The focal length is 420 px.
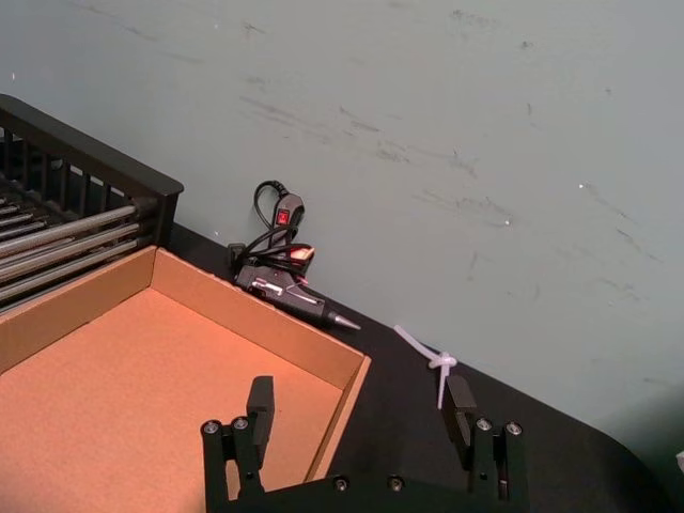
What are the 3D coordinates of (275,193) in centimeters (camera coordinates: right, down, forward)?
(-7.0, -6.9, 42.4)

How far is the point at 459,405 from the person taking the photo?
0.164 m

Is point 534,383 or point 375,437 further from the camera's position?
point 534,383

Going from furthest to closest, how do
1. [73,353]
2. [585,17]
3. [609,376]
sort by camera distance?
[609,376]
[585,17]
[73,353]

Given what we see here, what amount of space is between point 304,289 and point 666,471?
380 mm

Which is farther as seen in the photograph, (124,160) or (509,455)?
(124,160)

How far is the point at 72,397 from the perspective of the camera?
25.2cm

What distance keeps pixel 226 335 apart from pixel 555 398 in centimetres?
32.1

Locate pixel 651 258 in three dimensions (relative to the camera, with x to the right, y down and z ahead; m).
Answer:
(0.251, -0.004, 0.342)

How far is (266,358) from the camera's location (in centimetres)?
33.9

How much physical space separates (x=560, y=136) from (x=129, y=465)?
371 mm

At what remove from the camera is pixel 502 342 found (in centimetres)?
40.8

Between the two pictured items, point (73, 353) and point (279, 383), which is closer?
point (73, 353)

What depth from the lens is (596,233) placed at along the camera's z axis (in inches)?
13.66

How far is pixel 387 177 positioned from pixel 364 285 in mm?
113

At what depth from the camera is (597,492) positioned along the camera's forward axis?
0.340 meters

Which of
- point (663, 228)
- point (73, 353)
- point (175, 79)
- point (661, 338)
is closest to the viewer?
point (73, 353)

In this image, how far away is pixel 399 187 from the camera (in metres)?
0.382

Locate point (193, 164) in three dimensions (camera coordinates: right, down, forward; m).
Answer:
(-0.159, -0.105, 0.443)

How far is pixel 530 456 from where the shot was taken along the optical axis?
13.70 inches

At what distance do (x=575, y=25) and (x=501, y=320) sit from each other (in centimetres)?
24.8

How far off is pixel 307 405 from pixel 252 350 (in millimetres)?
65

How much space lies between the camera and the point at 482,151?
0.350 meters
